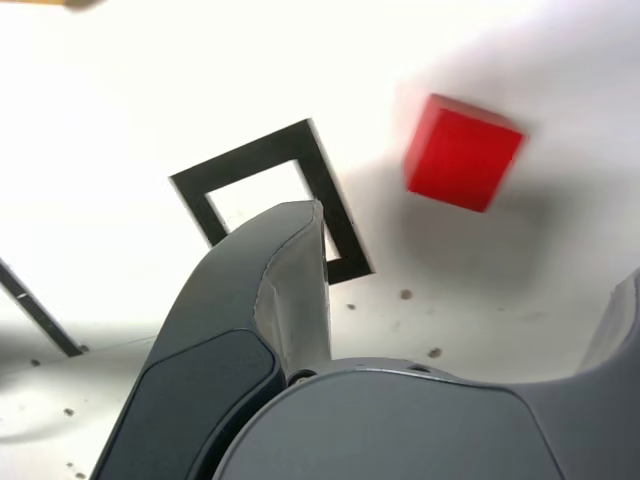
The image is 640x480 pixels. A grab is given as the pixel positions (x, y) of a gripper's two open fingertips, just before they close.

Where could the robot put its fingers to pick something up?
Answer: [[424, 207], [493, 76]]

